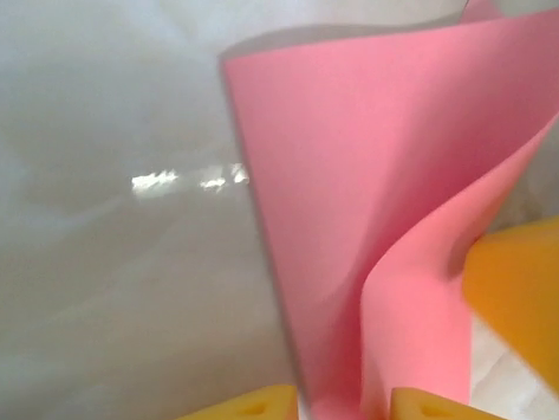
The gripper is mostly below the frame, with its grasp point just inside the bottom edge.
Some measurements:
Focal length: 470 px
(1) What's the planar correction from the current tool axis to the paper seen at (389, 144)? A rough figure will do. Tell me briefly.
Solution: Approximately 1 centimeter right and 5 centimeters up.
